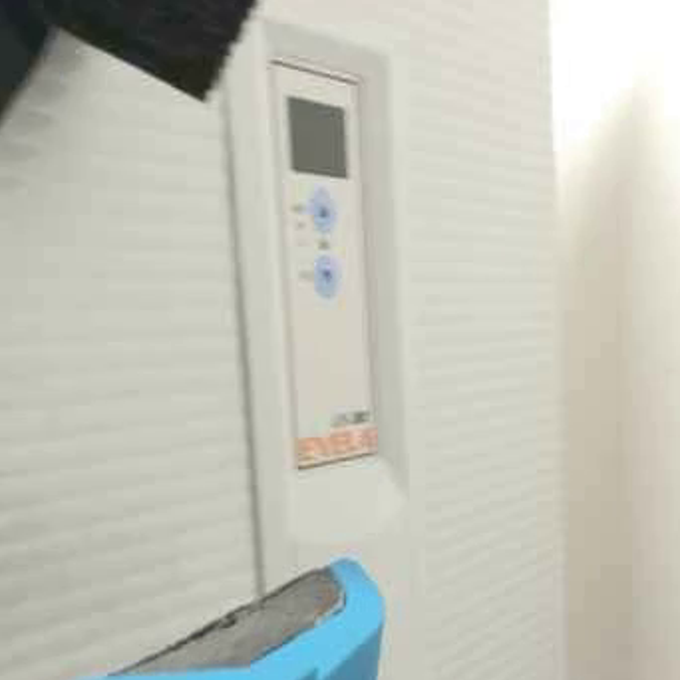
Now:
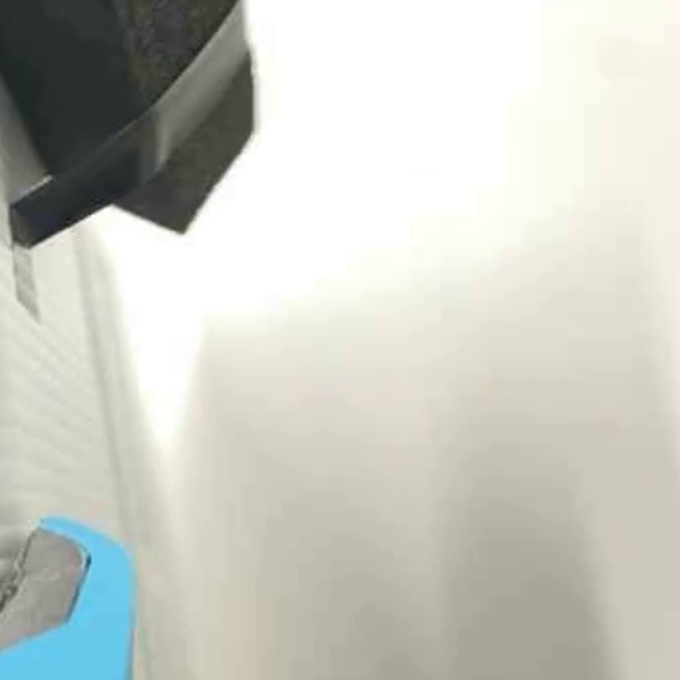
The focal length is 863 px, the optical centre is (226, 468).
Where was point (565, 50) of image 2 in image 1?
out of view
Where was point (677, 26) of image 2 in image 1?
out of view
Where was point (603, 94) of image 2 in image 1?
out of view
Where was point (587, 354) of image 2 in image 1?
out of view
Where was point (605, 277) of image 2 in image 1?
out of view
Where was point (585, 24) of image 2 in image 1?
out of view
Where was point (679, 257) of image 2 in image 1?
out of view
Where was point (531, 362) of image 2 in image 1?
out of view
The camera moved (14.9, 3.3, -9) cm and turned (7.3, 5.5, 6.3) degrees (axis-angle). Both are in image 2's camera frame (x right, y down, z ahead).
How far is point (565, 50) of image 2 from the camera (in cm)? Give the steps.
In image 1: out of view, so can't triangulate
Depth ≈ 32.4 cm
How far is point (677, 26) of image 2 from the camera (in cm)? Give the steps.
In image 1: out of view, so can't triangulate
Depth ≈ 30.8 cm
